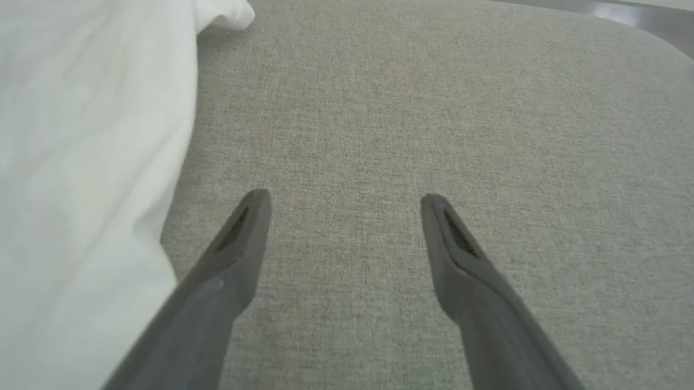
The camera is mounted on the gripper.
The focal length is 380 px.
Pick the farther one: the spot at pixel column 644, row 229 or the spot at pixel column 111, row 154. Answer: the spot at pixel column 644, row 229
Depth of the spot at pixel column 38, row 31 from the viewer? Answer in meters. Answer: 0.188 metres
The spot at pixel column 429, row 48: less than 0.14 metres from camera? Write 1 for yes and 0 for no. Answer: 0
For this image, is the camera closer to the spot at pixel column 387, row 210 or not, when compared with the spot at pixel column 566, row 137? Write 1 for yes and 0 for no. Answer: 1
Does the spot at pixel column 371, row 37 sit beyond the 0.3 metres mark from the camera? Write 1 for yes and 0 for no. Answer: 0
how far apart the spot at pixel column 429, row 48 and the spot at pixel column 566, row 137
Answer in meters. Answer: 0.092 metres
